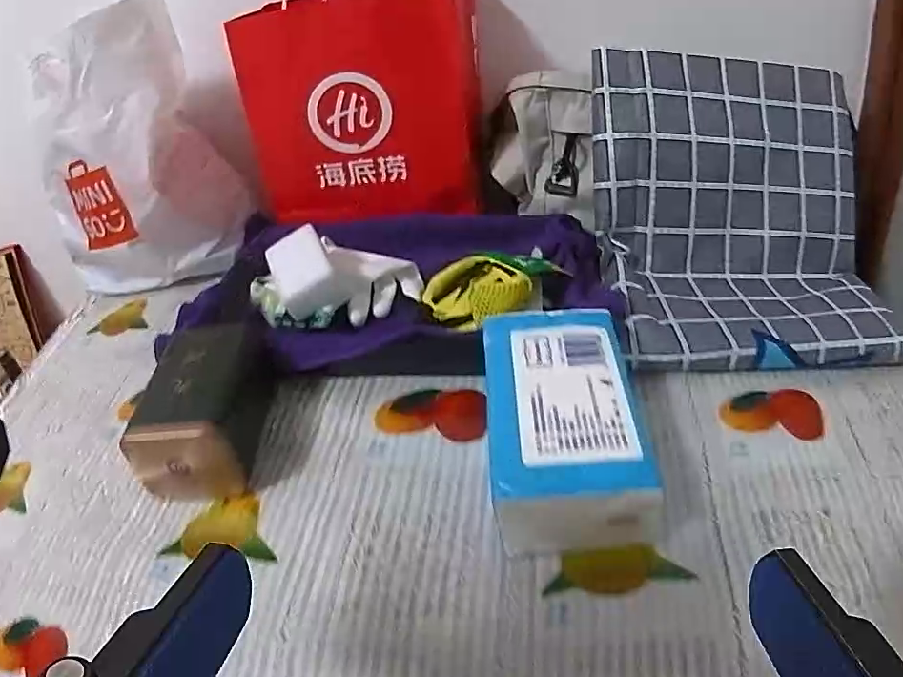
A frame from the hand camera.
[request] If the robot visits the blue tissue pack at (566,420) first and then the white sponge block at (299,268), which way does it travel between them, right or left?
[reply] left
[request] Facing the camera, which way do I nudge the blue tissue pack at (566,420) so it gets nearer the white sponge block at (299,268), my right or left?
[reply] right
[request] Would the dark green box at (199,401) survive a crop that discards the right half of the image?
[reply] yes
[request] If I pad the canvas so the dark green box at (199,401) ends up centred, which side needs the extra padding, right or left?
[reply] left
